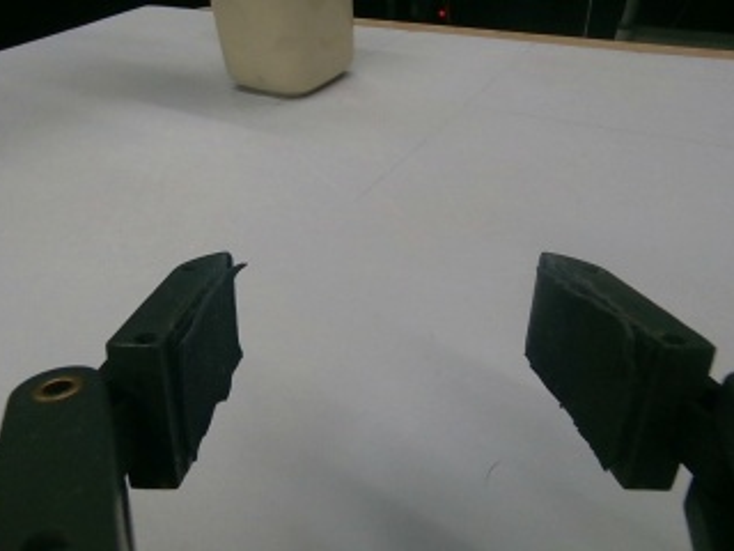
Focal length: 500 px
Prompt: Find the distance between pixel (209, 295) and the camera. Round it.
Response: ~8 centimeters.

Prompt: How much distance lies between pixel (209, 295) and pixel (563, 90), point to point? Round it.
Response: ~33 centimeters.

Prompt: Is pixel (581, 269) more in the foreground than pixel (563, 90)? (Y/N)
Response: Y.

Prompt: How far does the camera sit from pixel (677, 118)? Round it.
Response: ~30 centimeters.

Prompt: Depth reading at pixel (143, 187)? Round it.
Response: ~27 centimeters.

